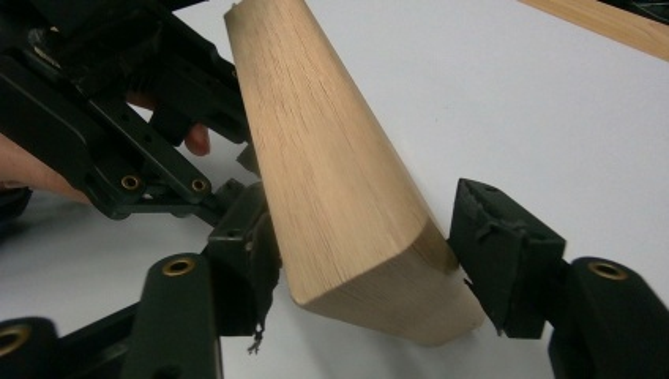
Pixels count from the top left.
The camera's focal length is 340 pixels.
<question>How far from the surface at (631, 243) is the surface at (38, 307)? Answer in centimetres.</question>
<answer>32 cm</answer>
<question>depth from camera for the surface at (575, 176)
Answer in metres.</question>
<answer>0.21 m</answer>
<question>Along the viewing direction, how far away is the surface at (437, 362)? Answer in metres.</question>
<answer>0.15 m</answer>
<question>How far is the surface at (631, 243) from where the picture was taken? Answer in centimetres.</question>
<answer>18 cm</answer>
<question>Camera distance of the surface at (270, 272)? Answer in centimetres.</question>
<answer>8 cm</answer>
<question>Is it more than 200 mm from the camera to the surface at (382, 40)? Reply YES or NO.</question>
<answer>YES</answer>
